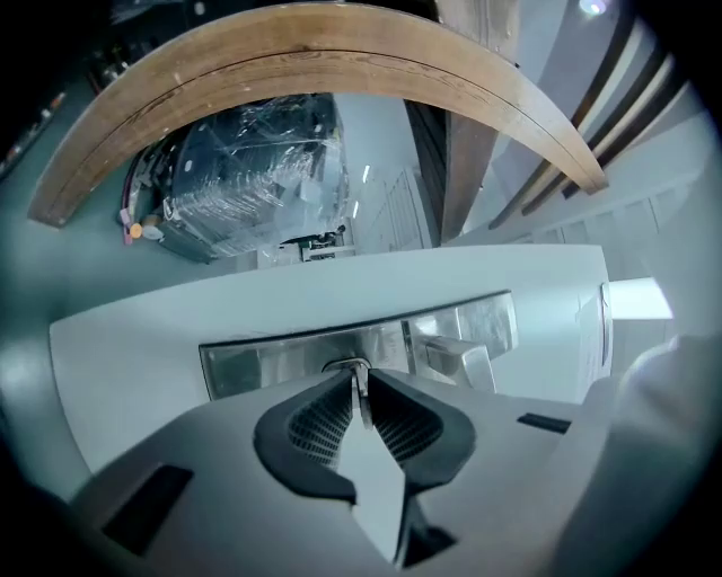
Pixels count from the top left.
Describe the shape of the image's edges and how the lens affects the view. The corners are dark and the wide fisheye lens bends the scene into curves.
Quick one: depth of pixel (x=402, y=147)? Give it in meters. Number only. 2.33
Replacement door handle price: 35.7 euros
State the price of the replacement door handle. 35.7 euros
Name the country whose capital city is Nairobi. Nairobi is the capital of Kenya.
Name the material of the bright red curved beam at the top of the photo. It's brown and looks wooden, not red.
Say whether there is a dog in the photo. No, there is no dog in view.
